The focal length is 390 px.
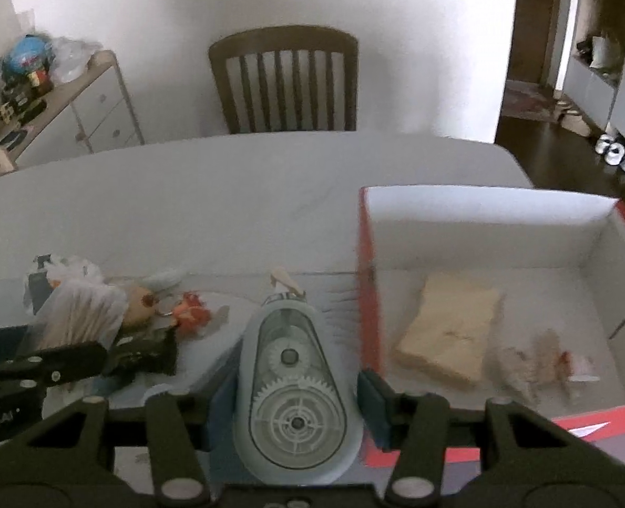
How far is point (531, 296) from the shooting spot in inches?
14.65

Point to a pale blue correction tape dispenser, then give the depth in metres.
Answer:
(291, 393), 0.131 metres

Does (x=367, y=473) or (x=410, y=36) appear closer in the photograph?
(x=367, y=473)

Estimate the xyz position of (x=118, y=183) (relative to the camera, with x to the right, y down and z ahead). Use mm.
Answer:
(-310, -118, 570)

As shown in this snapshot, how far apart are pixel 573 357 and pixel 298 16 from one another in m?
1.125

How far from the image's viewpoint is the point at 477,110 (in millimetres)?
1220

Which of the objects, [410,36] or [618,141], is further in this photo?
[618,141]

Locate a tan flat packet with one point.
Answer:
[451, 333]

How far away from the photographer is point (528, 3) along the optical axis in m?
2.077

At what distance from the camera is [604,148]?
1.871m

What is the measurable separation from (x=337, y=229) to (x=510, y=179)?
0.913ft

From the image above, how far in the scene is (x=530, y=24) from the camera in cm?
219.6

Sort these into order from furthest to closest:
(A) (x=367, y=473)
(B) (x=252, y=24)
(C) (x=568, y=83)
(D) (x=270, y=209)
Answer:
(C) (x=568, y=83)
(B) (x=252, y=24)
(D) (x=270, y=209)
(A) (x=367, y=473)

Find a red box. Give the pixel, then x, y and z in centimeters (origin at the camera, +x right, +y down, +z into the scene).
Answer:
(553,298), at (26.2, 4.3, 36.7)

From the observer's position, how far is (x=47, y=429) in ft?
0.217

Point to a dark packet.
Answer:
(148, 352)

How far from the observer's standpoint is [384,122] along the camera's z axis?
4.231 feet

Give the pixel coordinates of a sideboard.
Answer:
(59,114)

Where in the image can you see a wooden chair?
(284, 80)

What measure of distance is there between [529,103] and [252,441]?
291.2 cm

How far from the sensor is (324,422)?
12.2 centimetres

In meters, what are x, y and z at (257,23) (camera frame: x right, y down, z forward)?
(-0.161, -0.707, 1.046)

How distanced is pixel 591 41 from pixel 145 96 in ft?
9.322
